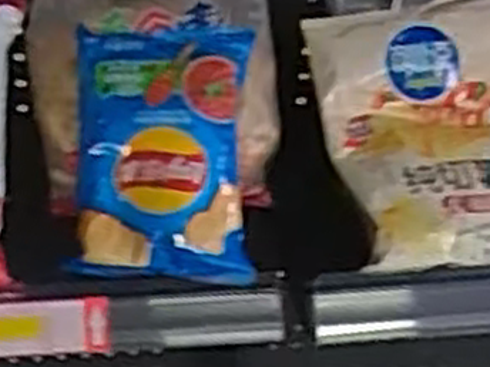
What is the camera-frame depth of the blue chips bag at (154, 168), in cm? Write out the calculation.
Opposite edges: (190, 20), (190, 283)
Real size across the line of sight ≈ 19.4 cm
Apparent size = 283 − 20 = 263 px
Focal length ≈ 1100 px
Depth = focal length × real size ÷ apparent size = 1100 × 19.4 ÷ 263 = 81.1 cm
